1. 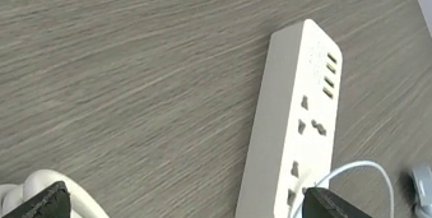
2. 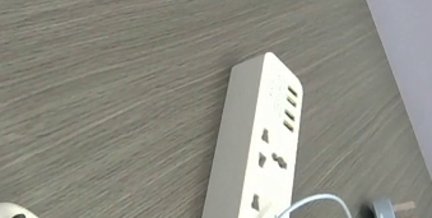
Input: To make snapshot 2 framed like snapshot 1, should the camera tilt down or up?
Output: down
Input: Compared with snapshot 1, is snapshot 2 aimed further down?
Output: no
